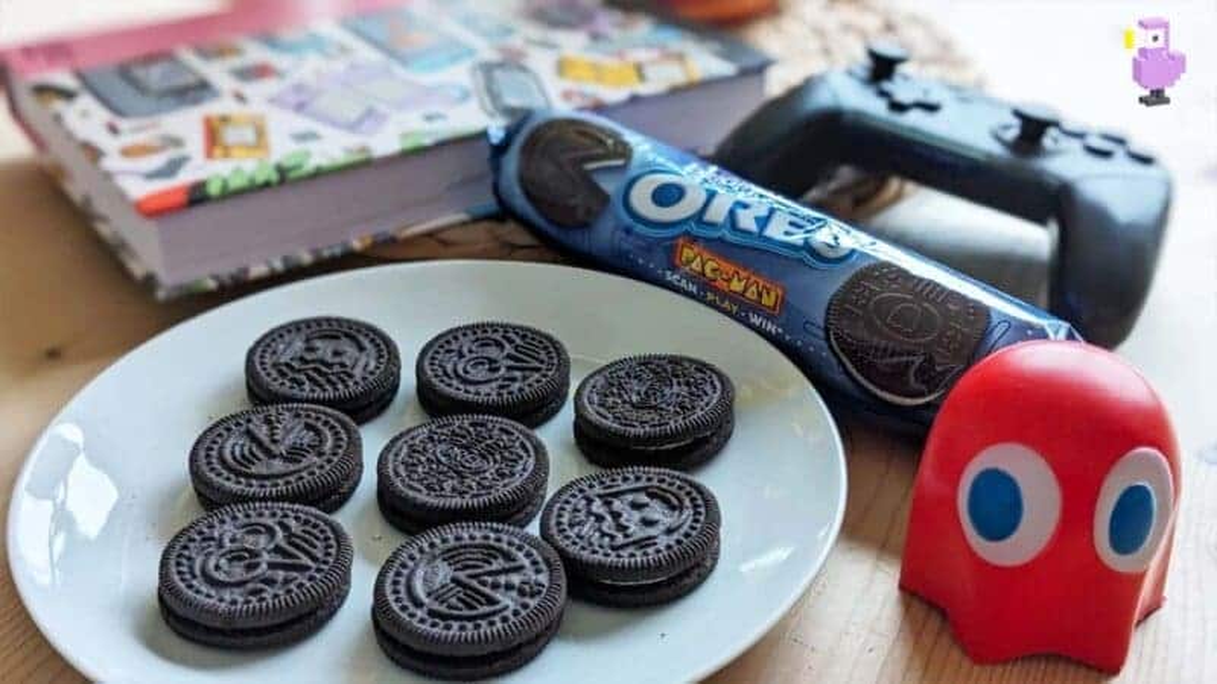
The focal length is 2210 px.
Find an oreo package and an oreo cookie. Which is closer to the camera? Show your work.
Oreo package: pixel (761, 260), depth ≈ 64.2 cm
Oreo cookie: pixel (254, 575), depth ≈ 55.1 cm
Comparison: 55.1 < 64.2
Closer: oreo cookie
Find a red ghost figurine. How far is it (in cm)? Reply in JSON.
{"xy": [1044, 505], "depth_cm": 53.8}
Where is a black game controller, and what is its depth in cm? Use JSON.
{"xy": [978, 167], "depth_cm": 69.8}
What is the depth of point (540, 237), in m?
0.708
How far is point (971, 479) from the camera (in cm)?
54.9
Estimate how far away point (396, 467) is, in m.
0.590
